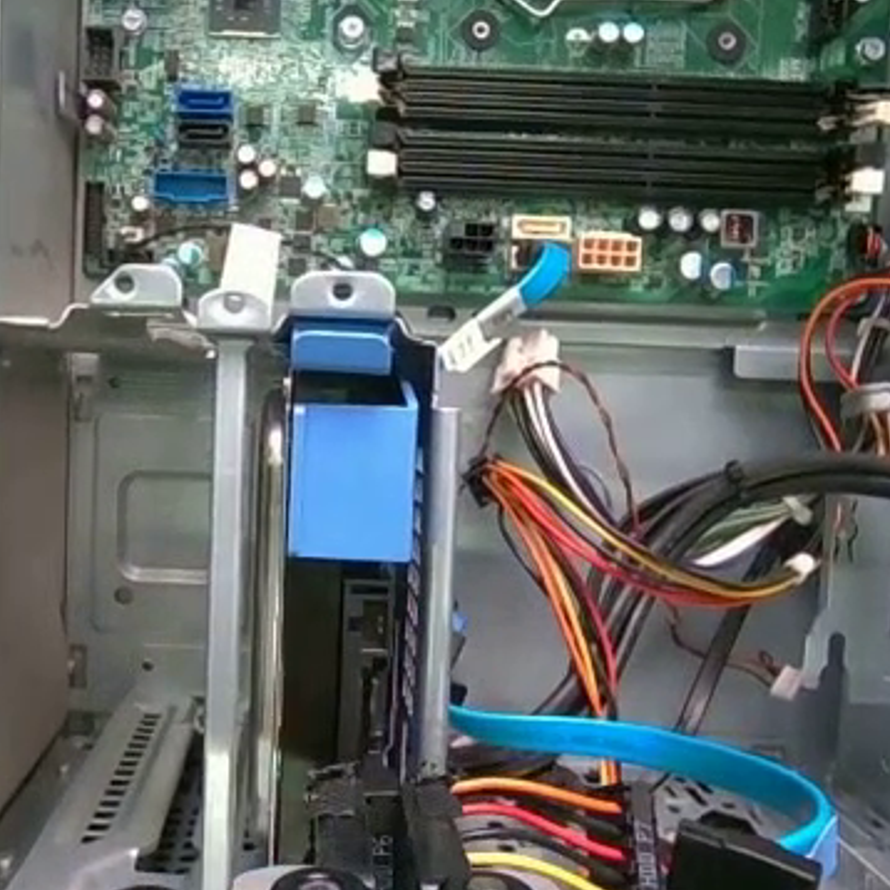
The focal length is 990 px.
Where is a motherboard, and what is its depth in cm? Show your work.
Pixel: (421, 58)
Edge pixels: (80, 78), (888, 78)
Span in the image = 888 − 80 = 808 px
True span ≈ 24.4 cm
Depth = focal length × true span / span in the image = 990 × 24.4 / 808 = 29.9 cm
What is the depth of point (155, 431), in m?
0.32
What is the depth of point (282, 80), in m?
0.30
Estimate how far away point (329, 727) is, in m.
0.17
